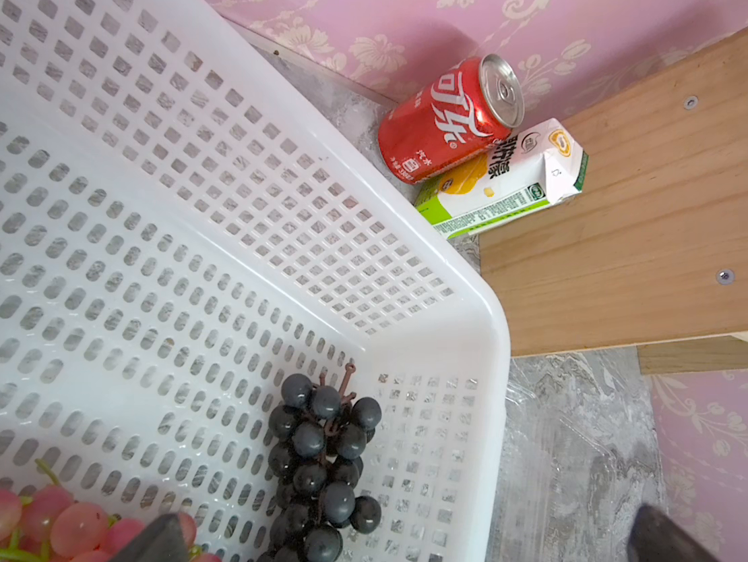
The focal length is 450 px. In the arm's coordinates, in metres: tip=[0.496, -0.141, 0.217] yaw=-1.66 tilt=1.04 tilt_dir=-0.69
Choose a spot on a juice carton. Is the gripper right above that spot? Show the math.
Juice carton: pixel (501, 183)
Where the gripper would land: (142, 475)
Gap right in the picture ≈ 0.197 m
Gap up in the picture ≈ 0.191 m
Picture right, in the arm's axes = (cos(yaw), sin(yaw)) = (cos(-1.66), sin(-1.66)) = (-0.089, -0.996)
Picture up, in the arm's axes = (-sin(yaw), cos(yaw)) = (0.996, -0.089)
Move = gap right · picture right + gap up · picture up = 0.197 · (-0.089, -0.996) + 0.191 · (0.996, -0.089) = (0.173, -0.213) m
Goal = tip + move = (0.496, -0.141) + (0.173, -0.213) = (0.669, -0.354) m
Distance to move = √(0.173² + (-0.213)²) = 0.274 m
Lined up (within 0.02 m)? 0.274 ≥ 0.02, so no
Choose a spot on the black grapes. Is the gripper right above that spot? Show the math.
Black grapes: pixel (319, 506)
Where the gripper would land: (142, 475)
Gap right in the picture ≈ 0.085 m
Gap up in the picture ≈ -0.018 m
Picture right, in the arm's axes = (cos(yaw), sin(yaw)) = (cos(-1.66), sin(-1.66)) = (-0.089, -0.996)
Picture up, in the arm's axes = (-sin(yaw), cos(yaw)) = (0.996, -0.089)
Move = gap right · picture right + gap up · picture up = 0.085 · (-0.089, -0.996) + (-0.018) · (0.996, -0.089) = (-0.025, -0.083) m
Goal = tip + move = (0.496, -0.141) + (-0.025, -0.083) = (0.471, -0.224) m
Distance to move = √((-0.025)² + (-0.083)²) = 0.087 m
Lined up (within 0.02 m)? 0.087 ≥ 0.02, so no
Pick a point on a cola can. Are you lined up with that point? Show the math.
Cola can: pixel (450, 117)
Where the gripper would land: (142, 475)
Gap right in the picture ≈ 0.147 m
Gap up in the picture ≈ 0.227 m
Picture right, in the arm's axes = (cos(yaw), sin(yaw)) = (cos(-1.66), sin(-1.66)) = (-0.089, -0.996)
Picture up, in the arm's axes = (-sin(yaw), cos(yaw)) = (0.996, -0.089)
Move = gap right · picture right + gap up · picture up = 0.147 · (-0.089, -0.996) + 0.227 · (0.996, -0.089) = (0.213, -0.167) m
Goal = tip + move = (0.496, -0.141) + (0.213, -0.167) = (0.709, -0.308) m
Distance to move = √(0.213² + (-0.167)²) = 0.271 m
Lined up (within 0.02 m)? 0.271 ≥ 0.02, so no
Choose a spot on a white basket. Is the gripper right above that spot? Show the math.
White basket: pixel (189, 225)
Where the gripper would land: (142, 475)
Gap right in the picture ≈ 0.004 m
Gap up in the picture ≈ 0.129 m
Picture right, in the arm's axes = (cos(yaw), sin(yaw)) = (cos(-1.66), sin(-1.66)) = (-0.089, -0.996)
Picture up, in the arm's axes = (-sin(yaw), cos(yaw)) = (0.996, -0.089)
Move = gap right · picture right + gap up · picture up = 0.004 · (-0.089, -0.996) + 0.129 · (0.996, -0.089) = (0.128, -0.015) m
Goal = tip + move = (0.496, -0.141) + (0.128, -0.015) = (0.624, -0.156) m
Distance to move = √(0.128² + (-0.015)²) = 0.129 m
Lined up (within 0.02 m)? 0.129 ≥ 0.02, so no
